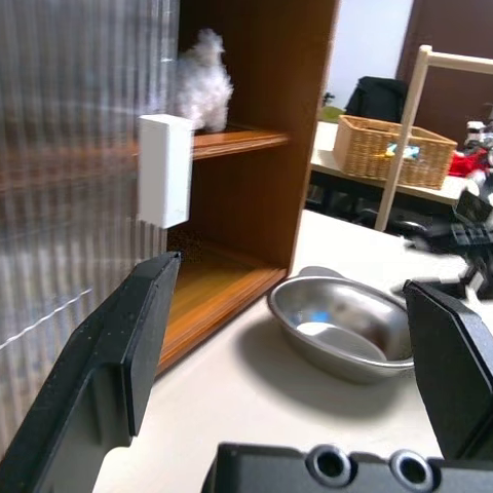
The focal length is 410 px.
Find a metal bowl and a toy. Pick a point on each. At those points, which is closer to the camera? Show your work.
Metal bowl: pixel (348, 328), depth ≈ 42.1 cm
Toy: pixel (204, 87), depth ≈ 31.4 cm
Compare the depths: 31.4 < 42.1
Closer to the camera: toy
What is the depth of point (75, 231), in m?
0.21
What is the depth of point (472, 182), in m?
0.42
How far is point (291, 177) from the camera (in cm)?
43.5
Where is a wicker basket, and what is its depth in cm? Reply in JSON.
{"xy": [363, 143], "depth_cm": 111.7}
